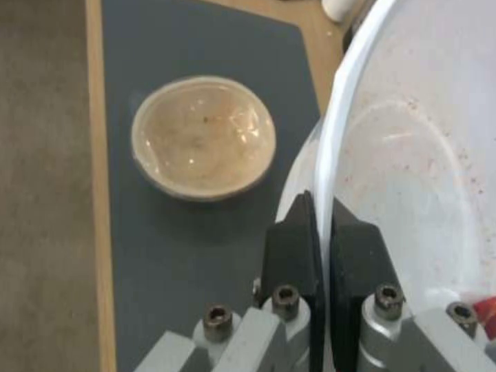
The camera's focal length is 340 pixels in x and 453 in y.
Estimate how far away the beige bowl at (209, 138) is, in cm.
49.1
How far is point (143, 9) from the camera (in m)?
0.577
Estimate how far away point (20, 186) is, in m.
1.124
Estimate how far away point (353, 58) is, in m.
0.124
